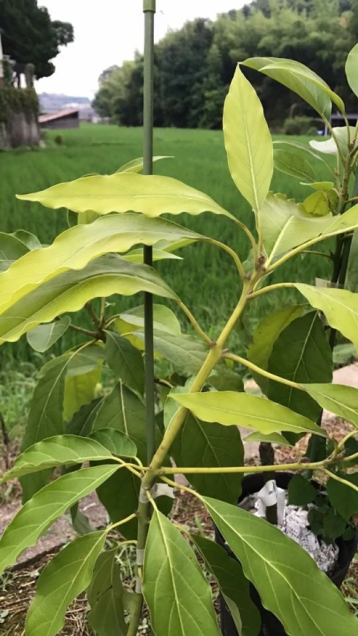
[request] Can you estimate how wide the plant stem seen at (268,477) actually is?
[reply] Probably around 1.2 cm.
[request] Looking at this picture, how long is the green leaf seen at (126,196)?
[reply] It measures roughly 18.4 cm.
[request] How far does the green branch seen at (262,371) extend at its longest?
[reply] Probably 7.8 cm.
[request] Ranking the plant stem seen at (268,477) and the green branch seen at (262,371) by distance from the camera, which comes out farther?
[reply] The more distant is the plant stem.
